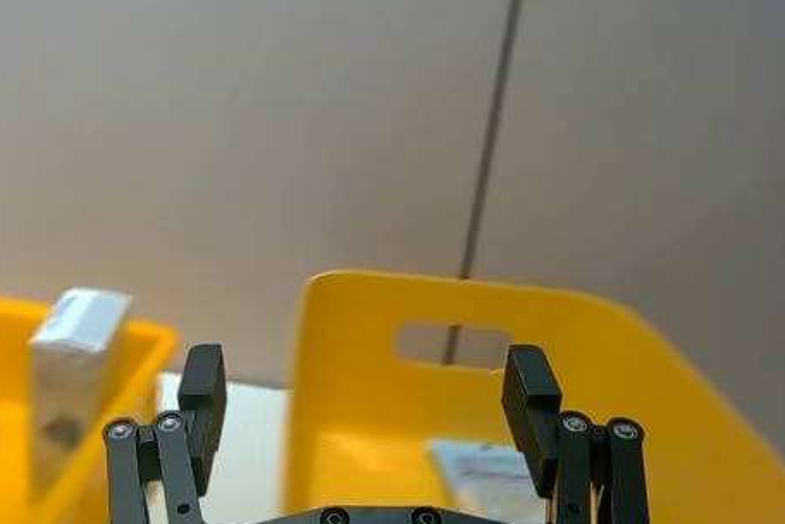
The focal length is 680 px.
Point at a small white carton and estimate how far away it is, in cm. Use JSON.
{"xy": [74, 352], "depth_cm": 32.5}
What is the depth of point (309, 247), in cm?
46.0
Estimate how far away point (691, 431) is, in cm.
32.8
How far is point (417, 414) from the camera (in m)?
0.443
